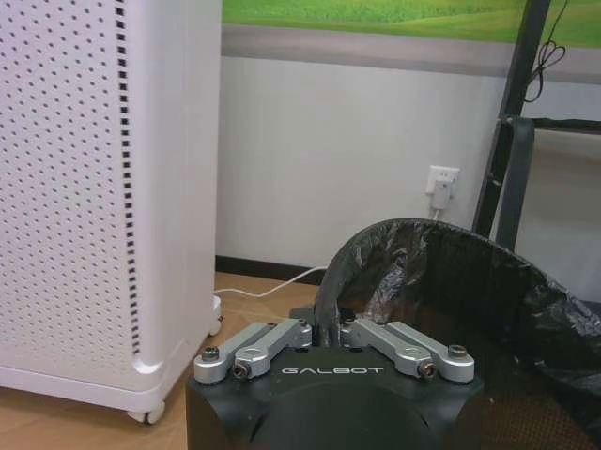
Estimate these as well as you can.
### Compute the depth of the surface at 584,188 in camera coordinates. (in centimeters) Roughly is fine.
106 cm

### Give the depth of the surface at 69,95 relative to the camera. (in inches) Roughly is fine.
18 in

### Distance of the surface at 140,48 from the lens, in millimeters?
450 mm

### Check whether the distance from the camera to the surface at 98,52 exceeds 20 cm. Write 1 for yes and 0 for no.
1

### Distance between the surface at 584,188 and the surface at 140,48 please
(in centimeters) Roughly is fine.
119 cm

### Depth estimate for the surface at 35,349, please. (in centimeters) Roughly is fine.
59 cm

